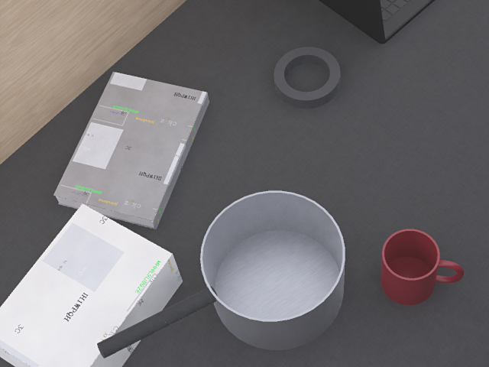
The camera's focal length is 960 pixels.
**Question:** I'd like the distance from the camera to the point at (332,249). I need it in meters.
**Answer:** roughly 1.41 metres

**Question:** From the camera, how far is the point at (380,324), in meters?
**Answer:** roughly 1.38 metres

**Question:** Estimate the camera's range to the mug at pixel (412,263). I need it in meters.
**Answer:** roughly 1.42 metres

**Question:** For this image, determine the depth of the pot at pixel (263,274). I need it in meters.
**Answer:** roughly 1.43 metres

